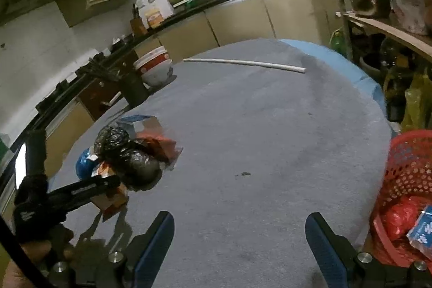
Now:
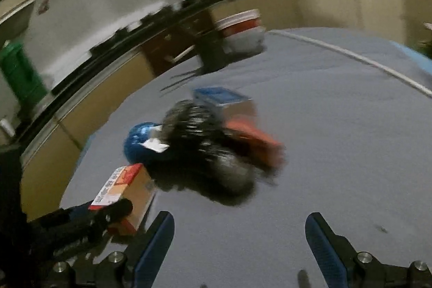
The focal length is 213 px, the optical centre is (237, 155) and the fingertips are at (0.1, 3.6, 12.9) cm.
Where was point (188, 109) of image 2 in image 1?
[110, 131]
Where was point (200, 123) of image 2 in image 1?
[117, 137]
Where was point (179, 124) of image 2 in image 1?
[105, 142]
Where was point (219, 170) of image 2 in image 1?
[133, 165]
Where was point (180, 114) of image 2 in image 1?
[104, 135]
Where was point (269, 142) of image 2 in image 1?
[162, 139]
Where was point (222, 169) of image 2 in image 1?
[135, 163]
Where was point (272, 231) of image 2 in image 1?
[171, 196]
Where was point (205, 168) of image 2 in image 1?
[125, 166]
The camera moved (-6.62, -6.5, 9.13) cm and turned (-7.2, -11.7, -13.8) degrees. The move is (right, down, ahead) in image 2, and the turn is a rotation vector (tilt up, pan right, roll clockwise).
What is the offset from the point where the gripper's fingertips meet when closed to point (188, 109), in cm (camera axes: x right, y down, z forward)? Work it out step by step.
In image 1: (110, 131)
Lens distortion: too large to triangulate
Estimated depth ~ 21.4 cm
Right of the camera ~ -5.1 cm
Down from the camera ~ -4.8 cm
From the fingertips = (right, down, depth) - fingertips = (-5.1, -4.8, 21.4) - (0.1, 3.6, 12.9) = (-5.2, -8.4, 8.5) cm
Would closing now pinch that exact spot? no
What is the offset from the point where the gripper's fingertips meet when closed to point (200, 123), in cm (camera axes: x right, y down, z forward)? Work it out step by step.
In image 1: (117, 137)
Lens distortion: too large to triangulate
Estimated depth ~ 21.1 cm
Right of the camera = (x - centre x) * depth / focal length = (200 - 237) * 21.1 / 213 = -3.7 cm
Down from the camera = (y - centre y) * depth / focal length = (123 - 155) * 21.1 / 213 = -3.2 cm
From the fingertips = (right, down, depth) - fingertips = (-3.7, -3.2, 21.1) - (0.1, 3.6, 12.9) = (-3.8, -6.8, 8.2) cm
Would closing now pinch that exact spot? no
